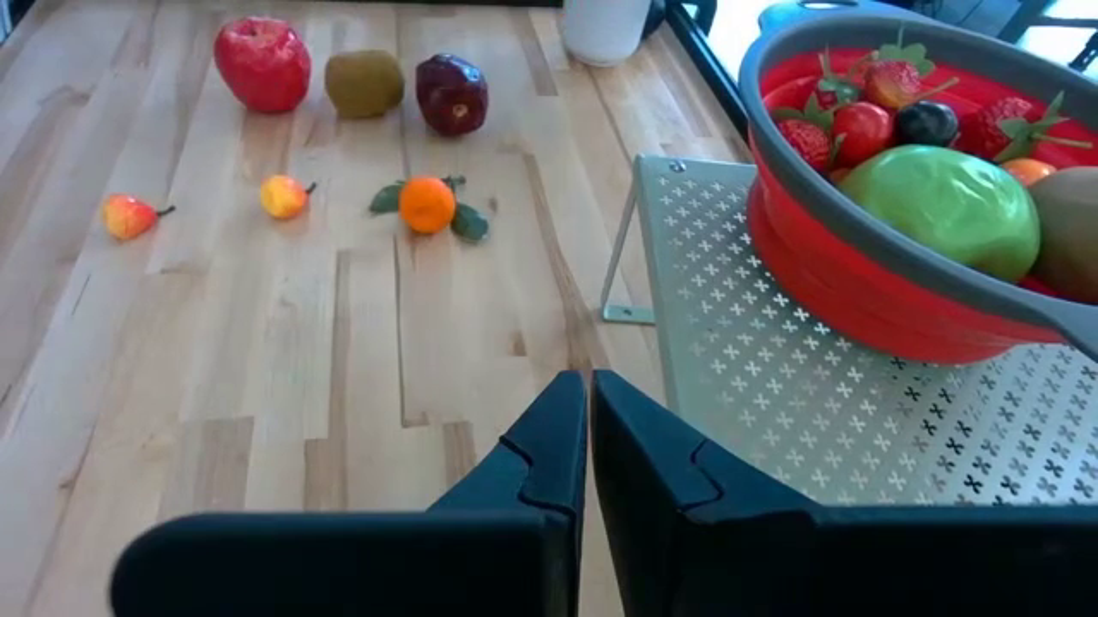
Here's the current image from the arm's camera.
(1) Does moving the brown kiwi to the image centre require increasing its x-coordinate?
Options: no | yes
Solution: yes
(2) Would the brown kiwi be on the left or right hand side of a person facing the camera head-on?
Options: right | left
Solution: right
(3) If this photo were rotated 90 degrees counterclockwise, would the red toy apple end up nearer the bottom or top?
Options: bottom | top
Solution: bottom
